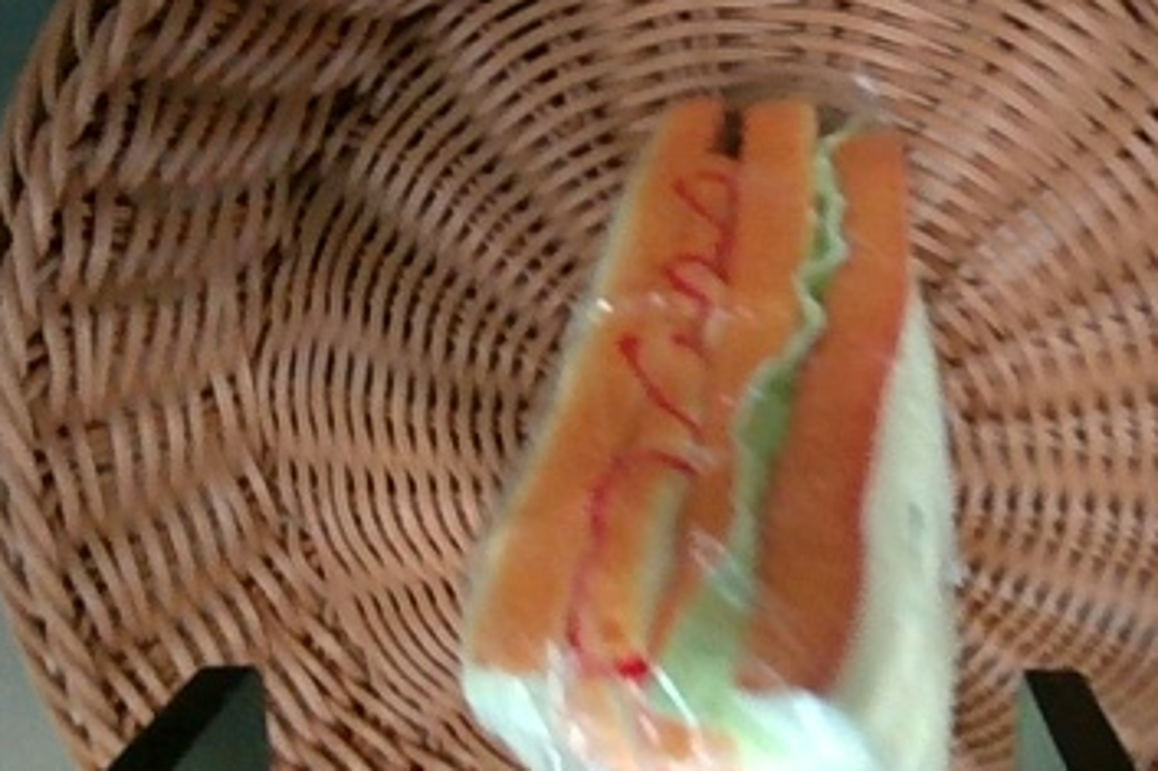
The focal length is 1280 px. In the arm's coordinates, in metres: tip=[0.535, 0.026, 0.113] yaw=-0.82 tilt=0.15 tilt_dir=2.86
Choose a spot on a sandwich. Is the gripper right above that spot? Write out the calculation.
Sandwich: at (720, 500)
Going straight down, the gripper lands at: (652, 690)
Gap right in the image: about 0.009 m
Gap up in the image: about 0.027 m
Image right, in the arm's axes = (cos(yaw), sin(yaw)) = (cos(-0.82), sin(-0.82)) = (0.682, -0.731)
Image up, in the arm's axes = (-sin(yaw), cos(yaw)) = (0.731, 0.682)
Move = gap right * image right + gap up * image up = 0.009 * (0.682, -0.731) + 0.027 * (0.731, 0.682) = (0.026, 0.012) m
Goal = tip + move = (0.535, 0.026) + (0.026, 0.012) = (0.561, 0.038) m
Length of the move = sqrt(0.026^2 + 0.012^2) = 0.029 m
Lined up (within 0.02 m)? 0.029 >= 0.02, so no
